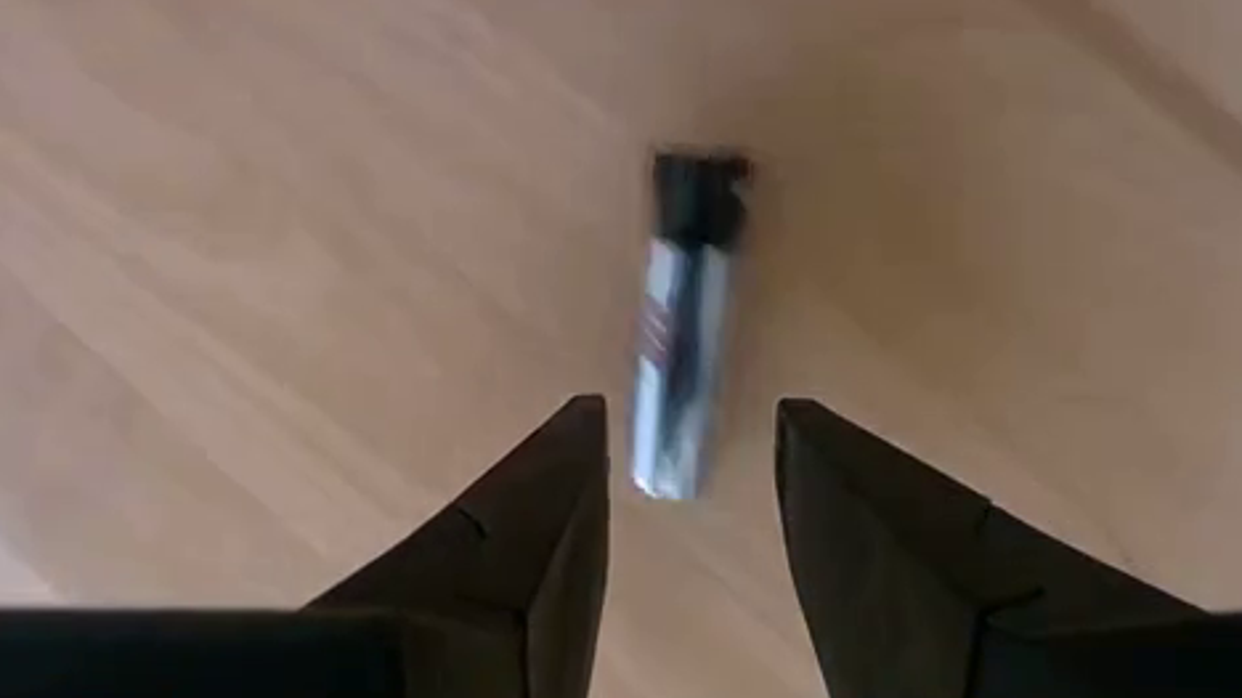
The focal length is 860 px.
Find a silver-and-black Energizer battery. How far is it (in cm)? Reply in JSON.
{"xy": [696, 179], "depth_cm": 12.3}
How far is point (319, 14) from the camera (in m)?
0.14
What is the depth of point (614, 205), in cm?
13.3
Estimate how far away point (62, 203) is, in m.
0.15
